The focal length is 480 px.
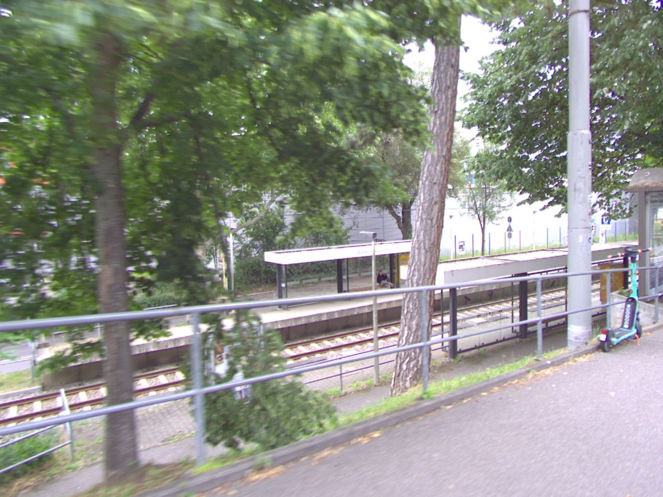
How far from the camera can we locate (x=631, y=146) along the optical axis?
52.4ft

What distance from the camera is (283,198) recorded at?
193 inches

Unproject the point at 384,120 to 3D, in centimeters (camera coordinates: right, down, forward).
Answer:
(38, -90, 350)

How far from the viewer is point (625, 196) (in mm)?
16655

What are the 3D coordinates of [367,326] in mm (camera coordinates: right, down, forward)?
(1823, 3747, 24283)

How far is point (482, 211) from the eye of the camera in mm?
42119

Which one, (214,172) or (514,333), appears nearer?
(214,172)

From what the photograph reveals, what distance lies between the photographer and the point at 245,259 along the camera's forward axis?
3472cm

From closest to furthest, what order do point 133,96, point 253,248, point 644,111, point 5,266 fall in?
point 133,96 → point 5,266 → point 644,111 → point 253,248

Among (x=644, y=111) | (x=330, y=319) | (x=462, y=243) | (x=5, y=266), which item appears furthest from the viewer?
(x=462, y=243)

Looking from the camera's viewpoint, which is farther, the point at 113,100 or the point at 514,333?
the point at 514,333

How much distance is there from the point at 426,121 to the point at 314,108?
106 centimetres

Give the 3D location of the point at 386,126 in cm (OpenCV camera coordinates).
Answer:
(41, -88, 356)

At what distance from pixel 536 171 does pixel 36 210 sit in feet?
46.7

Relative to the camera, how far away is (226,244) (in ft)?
14.6

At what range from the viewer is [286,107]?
282 cm

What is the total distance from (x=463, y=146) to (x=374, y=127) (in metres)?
32.3

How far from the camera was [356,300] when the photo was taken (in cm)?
2473

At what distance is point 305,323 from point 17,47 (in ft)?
70.3

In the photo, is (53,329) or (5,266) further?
(53,329)

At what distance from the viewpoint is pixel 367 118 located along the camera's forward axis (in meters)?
3.41

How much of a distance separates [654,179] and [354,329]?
15299 millimetres

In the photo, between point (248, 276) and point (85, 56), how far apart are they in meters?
33.4
